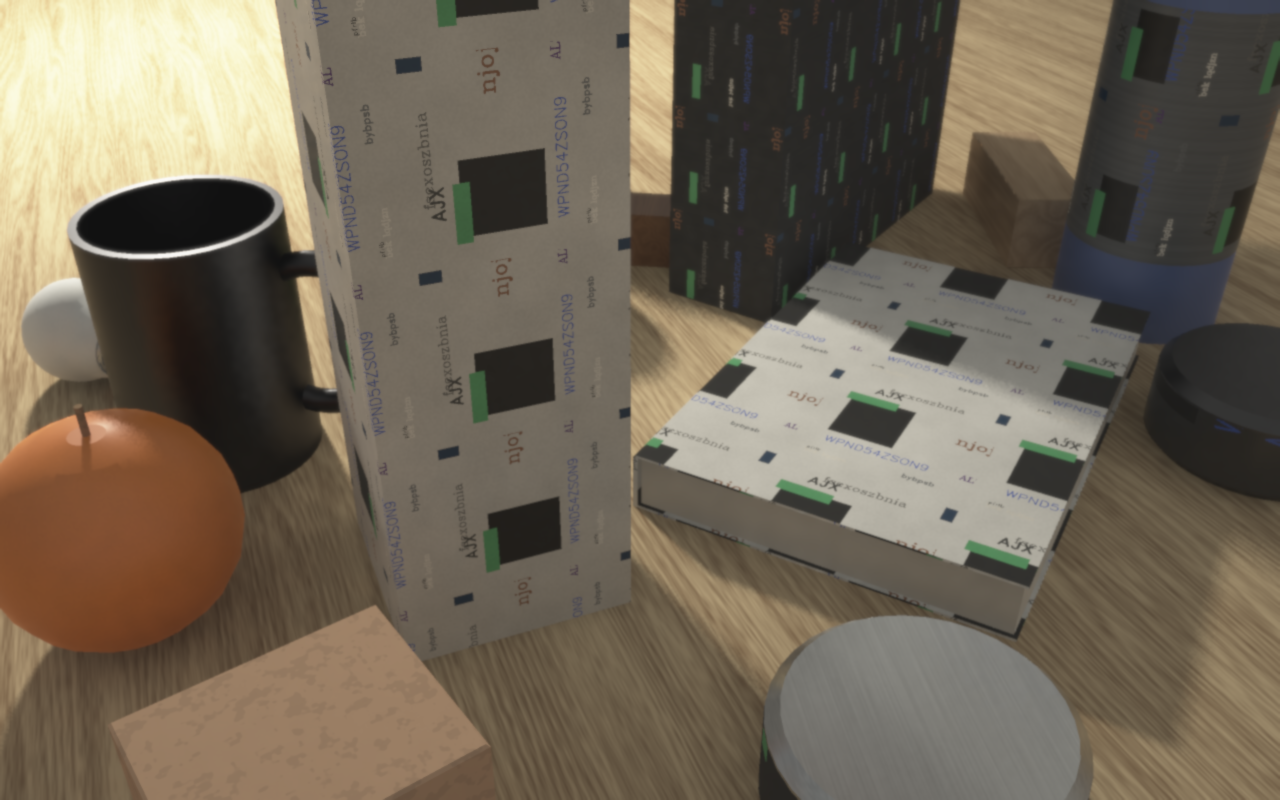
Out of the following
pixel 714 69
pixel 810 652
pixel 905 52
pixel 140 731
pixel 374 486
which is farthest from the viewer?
pixel 905 52

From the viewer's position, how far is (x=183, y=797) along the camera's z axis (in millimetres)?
254

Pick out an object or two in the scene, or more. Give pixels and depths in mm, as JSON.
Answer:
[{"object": "mug", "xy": [206, 316], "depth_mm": 408}]

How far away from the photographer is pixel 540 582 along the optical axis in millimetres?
376

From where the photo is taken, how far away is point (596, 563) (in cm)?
38.2

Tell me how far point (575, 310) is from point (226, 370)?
0.522 ft

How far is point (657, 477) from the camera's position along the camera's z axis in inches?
17.00

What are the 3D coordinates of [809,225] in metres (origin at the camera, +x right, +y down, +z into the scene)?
(0.081, -0.083, 0.561)

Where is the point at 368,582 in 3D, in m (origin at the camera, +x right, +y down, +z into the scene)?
(-0.093, 0.063, 0.406)

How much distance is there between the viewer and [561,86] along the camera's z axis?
295 millimetres

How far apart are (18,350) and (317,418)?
0.559 feet

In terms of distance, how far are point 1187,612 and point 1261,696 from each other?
3.8cm

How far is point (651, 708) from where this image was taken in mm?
358

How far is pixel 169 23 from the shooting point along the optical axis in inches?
39.45

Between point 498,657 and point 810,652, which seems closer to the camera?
point 810,652

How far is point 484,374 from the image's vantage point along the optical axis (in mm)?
329

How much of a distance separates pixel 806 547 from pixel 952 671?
0.095 metres

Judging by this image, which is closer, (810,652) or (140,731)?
(140,731)
